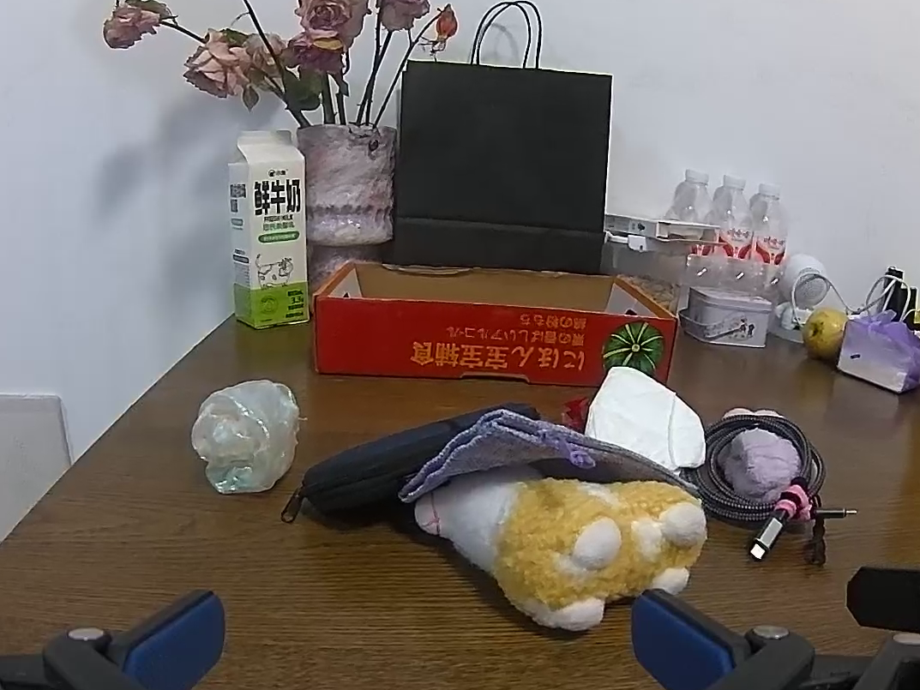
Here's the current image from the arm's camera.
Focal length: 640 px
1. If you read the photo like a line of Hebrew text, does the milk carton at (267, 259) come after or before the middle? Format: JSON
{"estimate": "after"}
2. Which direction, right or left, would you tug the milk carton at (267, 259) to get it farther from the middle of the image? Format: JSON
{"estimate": "left"}
